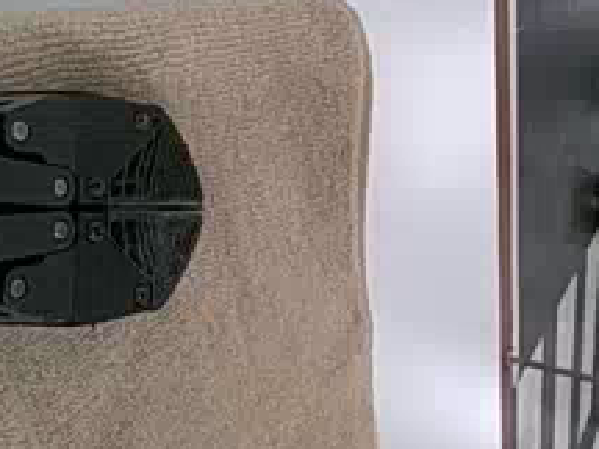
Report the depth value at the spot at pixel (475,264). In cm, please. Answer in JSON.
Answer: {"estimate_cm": 46.7}
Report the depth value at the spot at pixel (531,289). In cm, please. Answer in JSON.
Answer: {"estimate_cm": 364.3}
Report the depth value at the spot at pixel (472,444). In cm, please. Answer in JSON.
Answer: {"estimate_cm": 53.1}
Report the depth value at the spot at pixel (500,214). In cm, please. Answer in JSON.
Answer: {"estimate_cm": 302.1}
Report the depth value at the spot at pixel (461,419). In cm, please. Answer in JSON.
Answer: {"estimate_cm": 50.0}
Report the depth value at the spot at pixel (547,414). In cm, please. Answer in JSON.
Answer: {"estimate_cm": 437.6}
